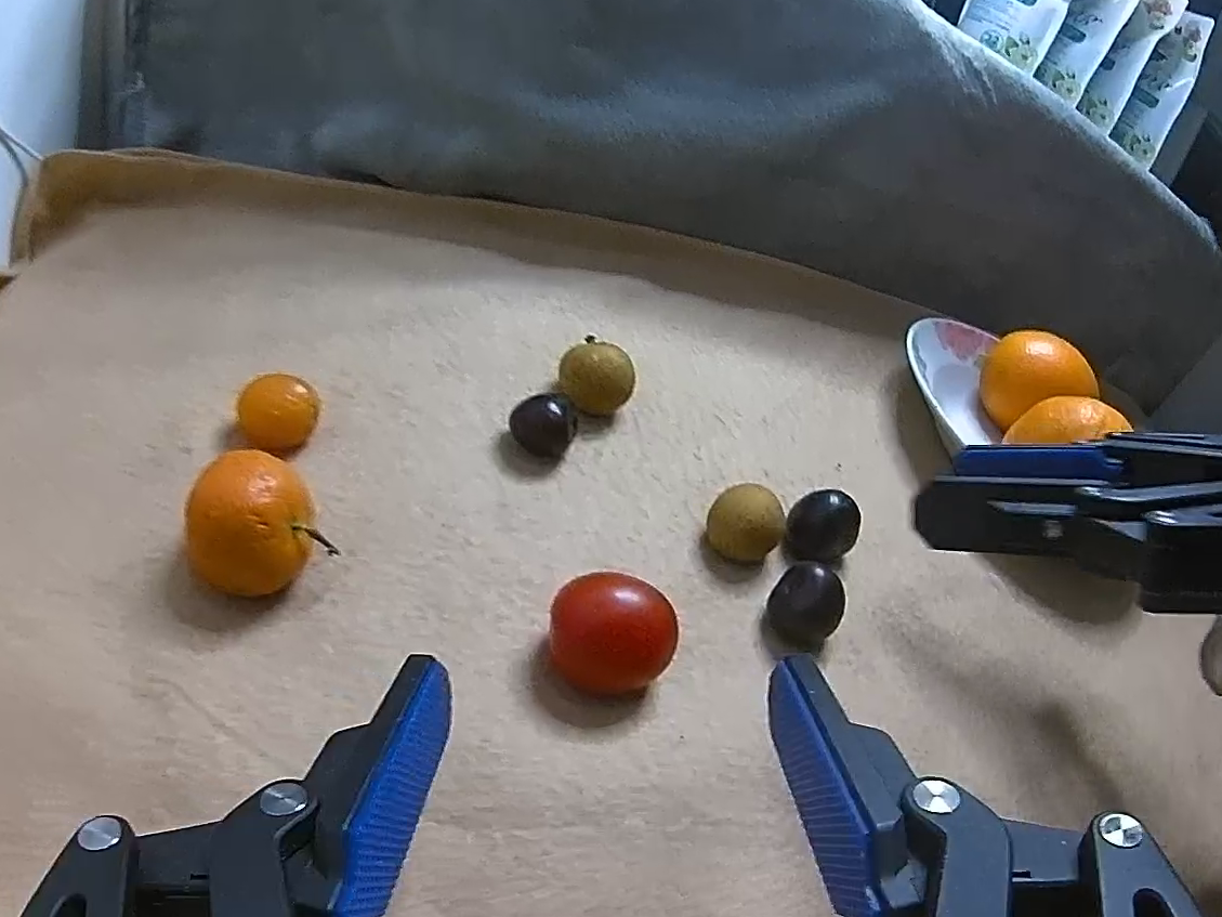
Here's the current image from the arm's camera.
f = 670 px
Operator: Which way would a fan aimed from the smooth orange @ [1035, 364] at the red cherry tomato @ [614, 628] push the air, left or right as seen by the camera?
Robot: Left
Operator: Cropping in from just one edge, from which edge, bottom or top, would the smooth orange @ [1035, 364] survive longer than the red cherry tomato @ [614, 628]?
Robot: Bottom
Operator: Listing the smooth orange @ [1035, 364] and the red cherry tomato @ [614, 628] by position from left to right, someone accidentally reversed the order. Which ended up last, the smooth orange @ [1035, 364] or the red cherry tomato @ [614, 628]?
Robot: The red cherry tomato
